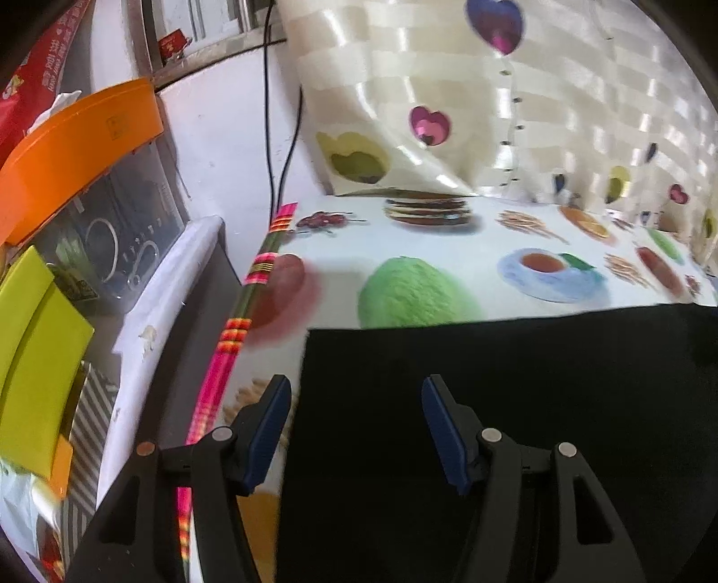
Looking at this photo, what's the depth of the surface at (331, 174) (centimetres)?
Depth: 24.8 cm.
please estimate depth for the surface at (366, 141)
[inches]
About 7.4 in from the camera.
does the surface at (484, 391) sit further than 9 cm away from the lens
Yep
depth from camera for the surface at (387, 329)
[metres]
0.169 m from the camera.
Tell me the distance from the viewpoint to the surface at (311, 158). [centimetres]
Depth: 27.7 cm.
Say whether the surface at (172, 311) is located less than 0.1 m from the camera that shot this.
Nope
